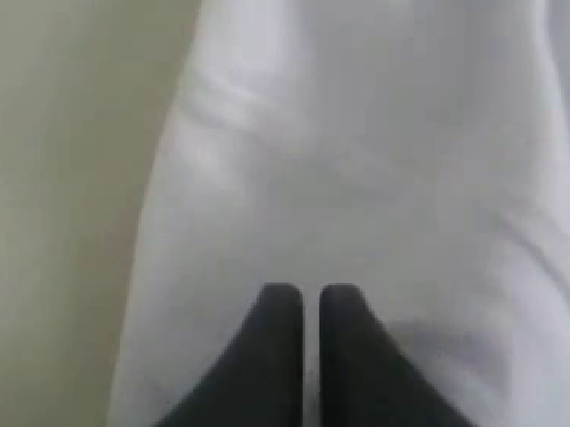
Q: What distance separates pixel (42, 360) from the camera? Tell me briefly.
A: Roughly 15.7 centimeters from the viewpoint.
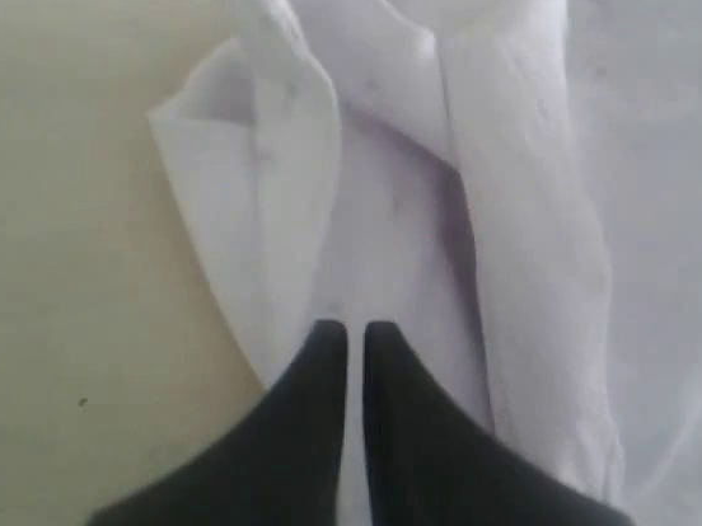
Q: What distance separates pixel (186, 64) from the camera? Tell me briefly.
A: Roughly 18.0 centimeters from the viewpoint.
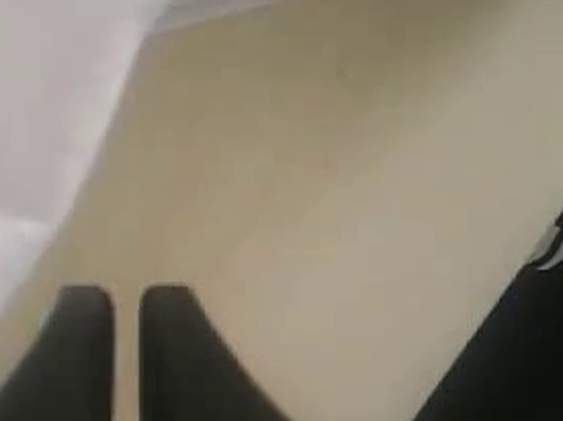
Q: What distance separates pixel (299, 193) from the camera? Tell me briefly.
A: Roughly 24.5 centimeters from the viewpoint.
